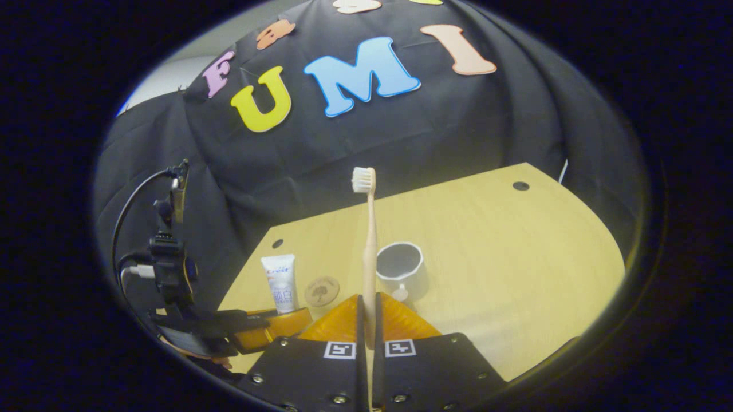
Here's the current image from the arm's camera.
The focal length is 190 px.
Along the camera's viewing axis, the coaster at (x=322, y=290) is 375mm out.
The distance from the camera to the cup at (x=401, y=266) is 324mm.
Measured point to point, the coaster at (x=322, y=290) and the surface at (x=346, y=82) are 724mm apart.
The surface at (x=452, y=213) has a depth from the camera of 449mm.
